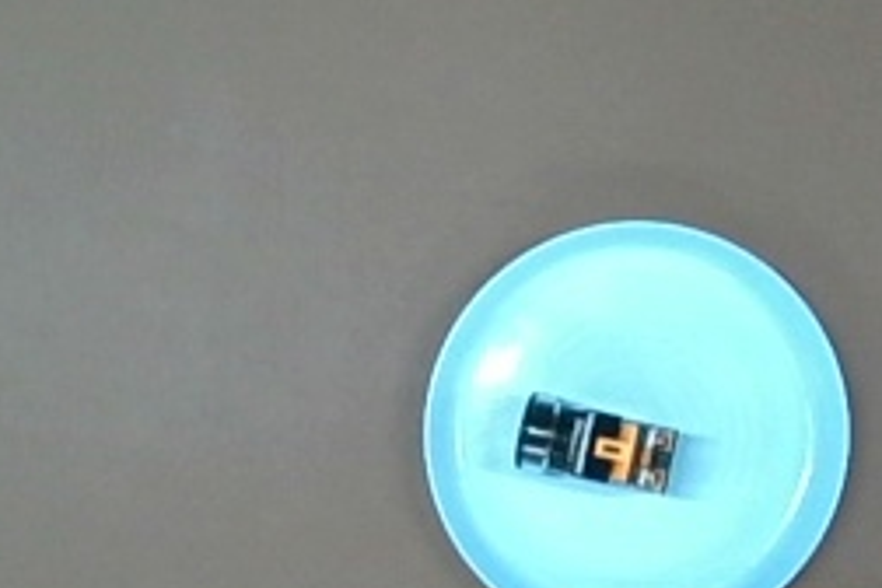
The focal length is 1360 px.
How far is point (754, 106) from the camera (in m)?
0.605
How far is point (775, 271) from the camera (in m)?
0.607
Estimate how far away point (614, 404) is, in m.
0.607
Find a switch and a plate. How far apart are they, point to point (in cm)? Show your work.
Switch: pixel (603, 446), depth ≈ 57.3 cm
Plate: pixel (652, 582), depth ≈ 61.0 cm
Gap across the image ≈ 6.4 cm
Depth gap = 61.0 − 57.3 = 3.7 cm
Distance = √(gap across the image² + depth gap²) = √(6.4² + 3.7²) = 7.4 cm
